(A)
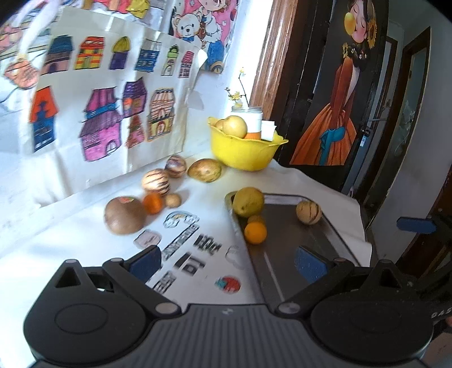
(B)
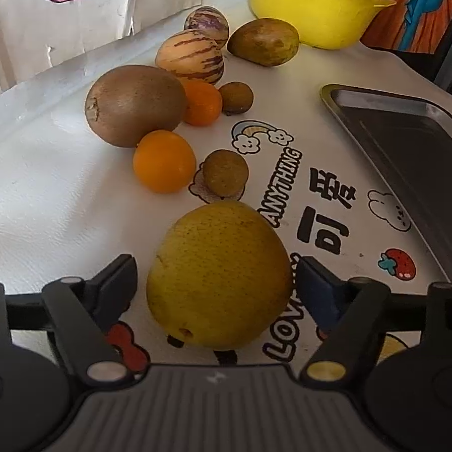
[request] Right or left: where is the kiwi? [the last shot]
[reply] Left
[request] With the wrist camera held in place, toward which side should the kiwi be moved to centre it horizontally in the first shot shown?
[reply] Right
